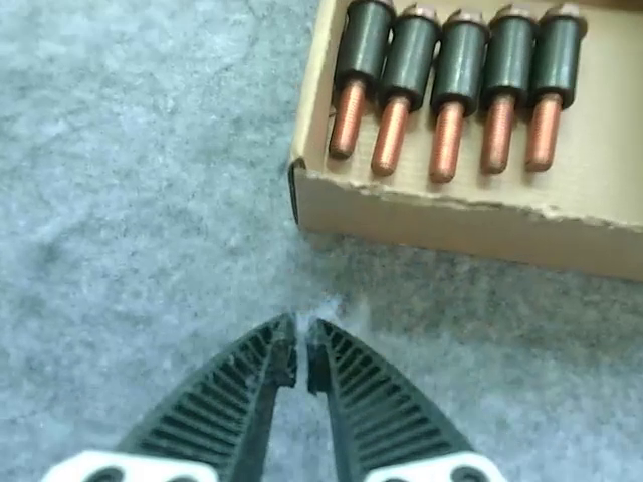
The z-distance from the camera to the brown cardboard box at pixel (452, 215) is 12.8 centimetres.
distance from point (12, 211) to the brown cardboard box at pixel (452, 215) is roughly 15.3 centimetres
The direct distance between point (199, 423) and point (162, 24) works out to 17.4 centimetres.
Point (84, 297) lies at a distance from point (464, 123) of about 15.6 centimetres.
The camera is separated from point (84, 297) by 15.4 centimetres.
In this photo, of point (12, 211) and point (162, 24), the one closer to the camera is point (12, 211).
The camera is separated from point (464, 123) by 18.5 centimetres.
